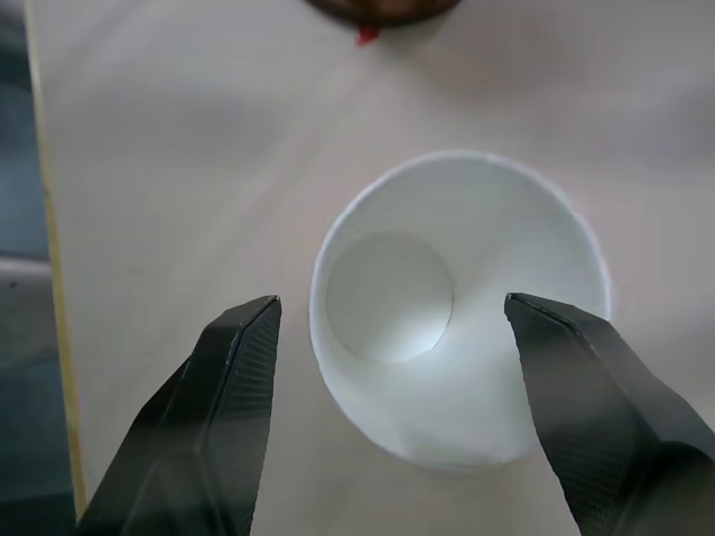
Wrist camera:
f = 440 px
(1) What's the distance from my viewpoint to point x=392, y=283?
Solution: 17.8 cm
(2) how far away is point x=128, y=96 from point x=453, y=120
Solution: 13.5 cm
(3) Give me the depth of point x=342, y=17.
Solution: 18.6 cm
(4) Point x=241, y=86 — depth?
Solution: 18.1 cm
